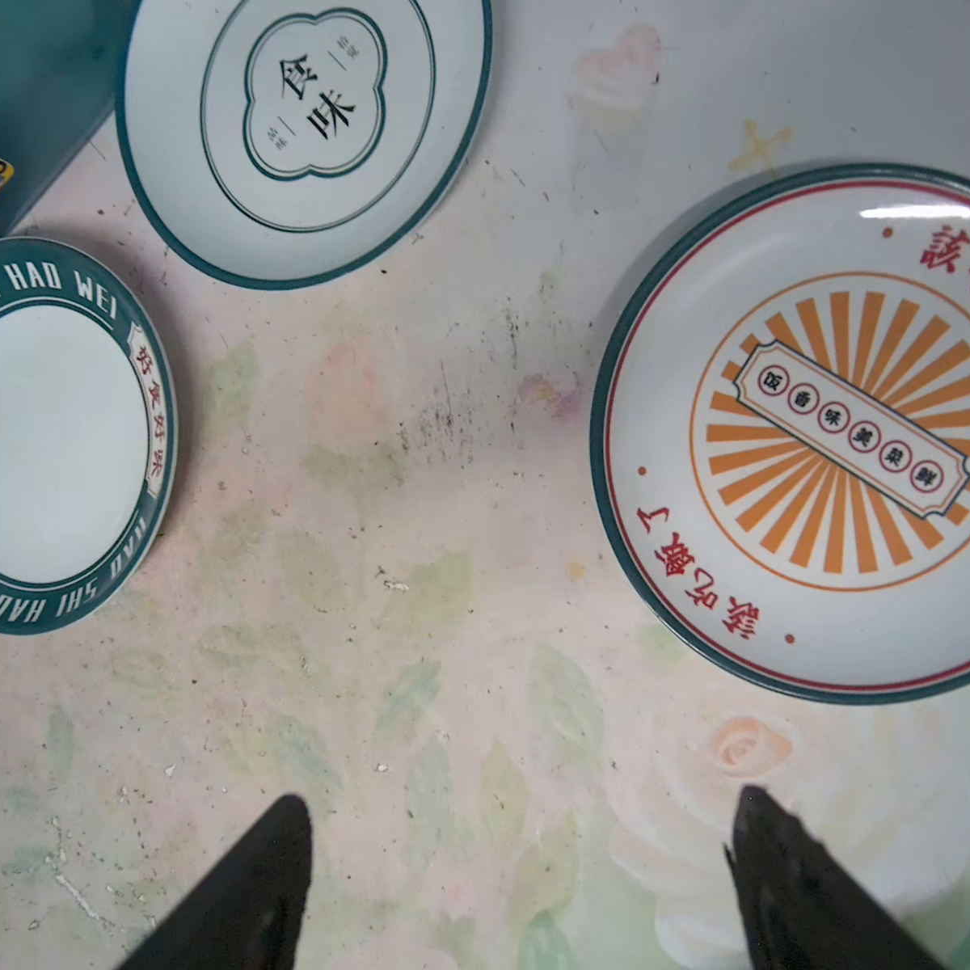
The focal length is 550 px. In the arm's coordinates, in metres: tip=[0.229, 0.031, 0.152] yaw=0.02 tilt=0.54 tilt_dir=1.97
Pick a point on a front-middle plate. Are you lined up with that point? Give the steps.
Front-middle plate: at (297, 112)
Where the gripper would land: (581, 637)
Gap right in the picture ≈ -0.135 m
Gap up in the picture ≈ 0.231 m
Picture right, in the arm's axes = (cos(yaw), sin(yaw)) = (cos(0.02), sin(0.02)) = (1.000, 0.020)
Picture up, in the arm's axes = (-sin(yaw), cos(yaw)) = (-0.020, 1.000)
Move = gap right × picture right + gap up × picture up = -0.135 × (1.000, 0.020) + 0.231 × (-0.020, 1.000) = (-0.140, 0.228) m
Goal = tip + move = (0.229, 0.031) + (-0.140, 0.228) = (0.089, 0.259) m
Length of the move = √((-0.140)² + 0.228²) = 0.268 m
Lined up (within 0.02 m)? 0.268 ≥ 0.02, so no
